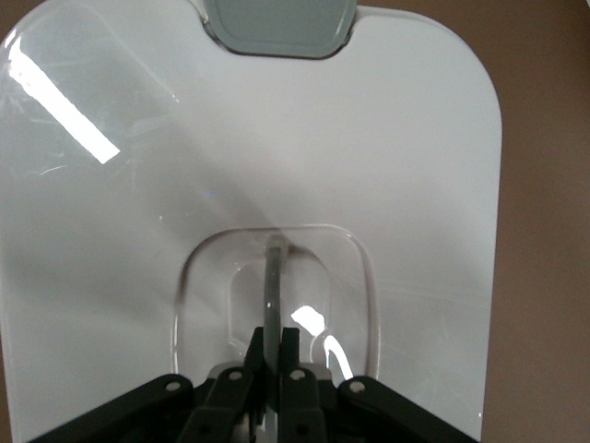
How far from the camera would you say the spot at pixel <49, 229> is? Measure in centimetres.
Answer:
about 15 cm
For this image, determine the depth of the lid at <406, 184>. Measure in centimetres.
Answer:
about 17 cm
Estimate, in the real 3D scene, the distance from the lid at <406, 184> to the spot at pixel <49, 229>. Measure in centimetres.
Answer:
about 16 cm
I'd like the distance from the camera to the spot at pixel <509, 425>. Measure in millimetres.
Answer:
about 425 mm
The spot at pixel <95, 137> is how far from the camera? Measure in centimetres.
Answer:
about 15 cm
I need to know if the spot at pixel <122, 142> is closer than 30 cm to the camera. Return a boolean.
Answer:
true
